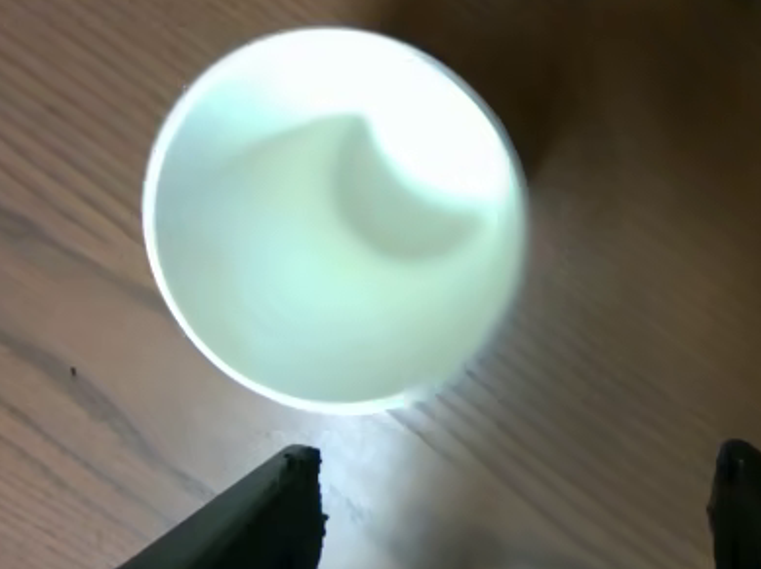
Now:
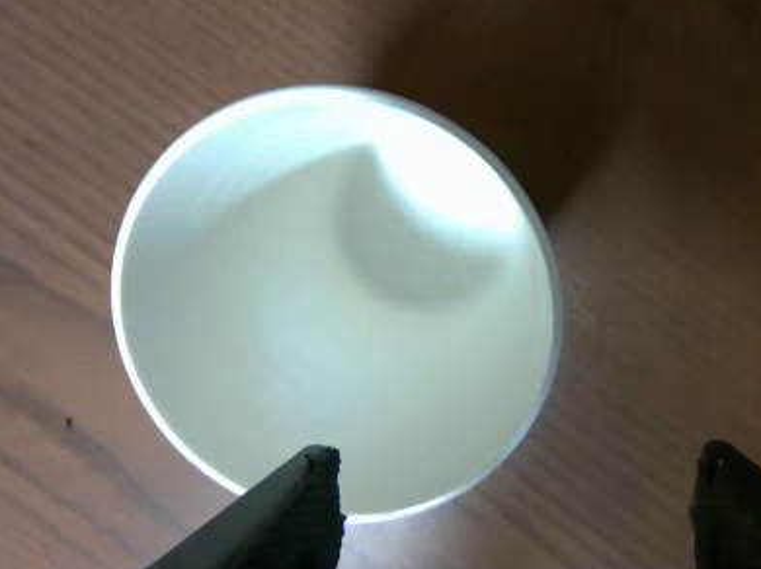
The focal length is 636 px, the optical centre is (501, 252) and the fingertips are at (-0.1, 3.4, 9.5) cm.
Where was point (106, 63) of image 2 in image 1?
[124, 36]
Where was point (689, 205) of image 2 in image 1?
[646, 166]
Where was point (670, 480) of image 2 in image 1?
[632, 425]
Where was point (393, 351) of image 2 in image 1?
[377, 299]
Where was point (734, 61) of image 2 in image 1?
[686, 40]
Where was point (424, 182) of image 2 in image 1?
[411, 148]
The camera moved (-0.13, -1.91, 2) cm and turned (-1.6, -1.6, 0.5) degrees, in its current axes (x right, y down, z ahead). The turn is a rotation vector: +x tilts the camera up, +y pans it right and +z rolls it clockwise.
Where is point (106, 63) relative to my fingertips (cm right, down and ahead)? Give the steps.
In image 1: (124, 36)
Lens distortion: small
With the camera's turn undone = (124, 36) rotated by (1.6, 1.6, -0.5) degrees = (142, 23)
Disparity in y = 23 - 63 = -40 px
Pixels from centre = 23 - 252 = -229 px
Depth = (focal length × move down - pixels from centre × move ahead) / disparity = (636 × (-1.91) - (-229) × 2) / (-40) = (-1214.76 - (-458)) / (-40) = -756.76 / (-40) = 18.9 cm
Right of the camera ≈ -11.9 cm
Down from the camera ≈ -5.7 cm
Offset = (right, down, depth) - fingertips = (-11.9, -5.7, 18.9) - (-0.1, 3.4, 9.5) = (-11.8, -9.1, 9.4) cm
Would closing now pinch that exact spot? no
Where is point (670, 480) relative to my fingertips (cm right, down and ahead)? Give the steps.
In image 1: (632, 425)
Lens distortion: small
With the camera's turn undone = (632, 425) rotated by (1.6, 1.6, -0.5) degrees = (651, 406)
Disparity in y = 406 - 480 = -74 px
Pixels from centre = 406 - 252 = 154 px
Depth = (focal length × move down - pixels from centre × move ahead) / disparity = (636 × (-1.91) - 154 × 2) / (-74) = (-1214.76 - 308) / (-74) = -1522.76 / (-74) = 20.6 cm
Right of the camera = (x - centre x) × depth / focal length = (670 - 501) × 20.6 / 636 = 5.5 cm
Down from the camera = (y - centre y) × depth / focal length = (480 - 252) × 20.6 / 636 = 7.4 cm
Offset = (right, down, depth) - fingertips = (5.5, 7.4, 20.6) - (-0.1, 3.4, 9.5) = (5.6, 4.0, 11.1) cm
Would closing now pinch that exact spot? no
